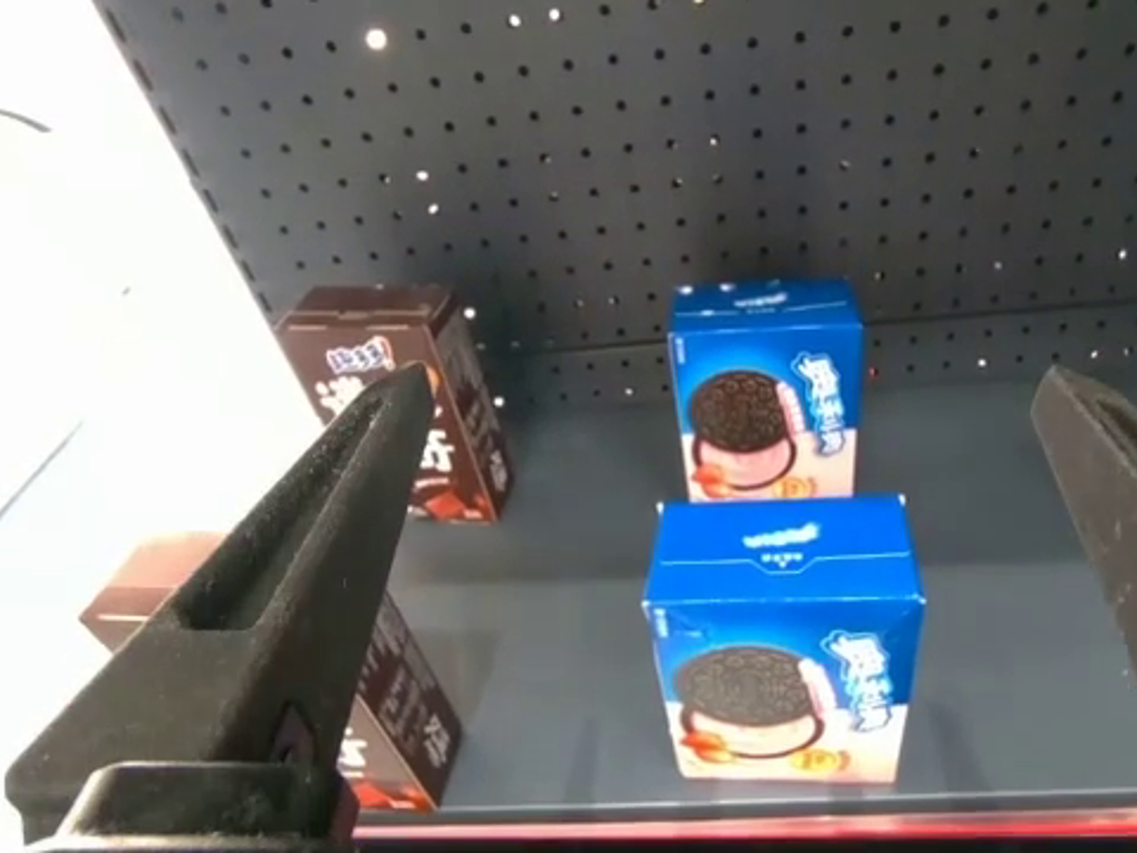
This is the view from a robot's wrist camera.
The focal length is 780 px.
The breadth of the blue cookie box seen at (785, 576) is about 9.1 cm.
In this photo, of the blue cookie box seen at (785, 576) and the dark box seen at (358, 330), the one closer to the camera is the blue cookie box.
